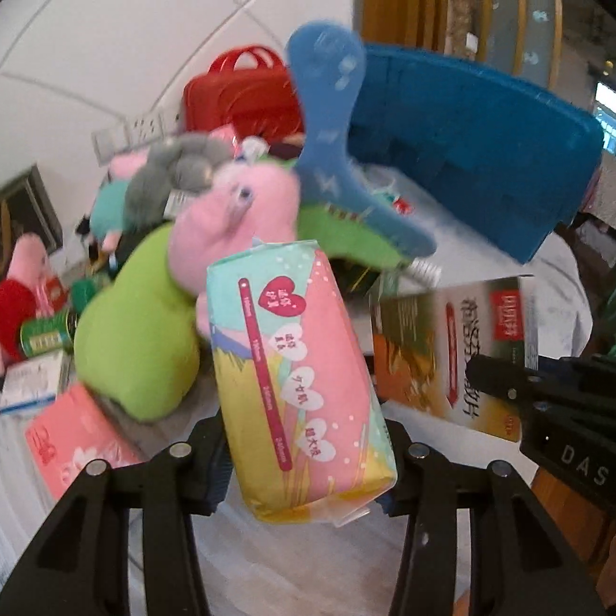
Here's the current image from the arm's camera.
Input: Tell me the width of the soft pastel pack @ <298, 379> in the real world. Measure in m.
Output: 0.044 m or so.
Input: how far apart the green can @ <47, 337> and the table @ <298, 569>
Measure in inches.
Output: My estimate is 13.8 in.
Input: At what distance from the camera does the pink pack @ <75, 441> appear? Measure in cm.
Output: Around 17.3 cm.
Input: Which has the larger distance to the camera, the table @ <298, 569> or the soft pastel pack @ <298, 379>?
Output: It would be the table.
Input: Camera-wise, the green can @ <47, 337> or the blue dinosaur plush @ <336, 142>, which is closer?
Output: It looks like the blue dinosaur plush is nearer.
